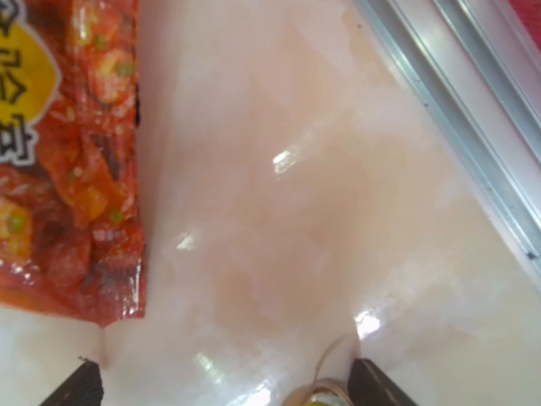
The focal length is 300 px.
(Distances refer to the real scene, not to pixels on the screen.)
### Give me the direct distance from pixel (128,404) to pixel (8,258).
Approximately 0.065 metres

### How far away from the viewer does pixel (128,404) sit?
Approximately 0.098 metres

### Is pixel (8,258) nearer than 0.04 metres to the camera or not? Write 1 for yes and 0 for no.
0

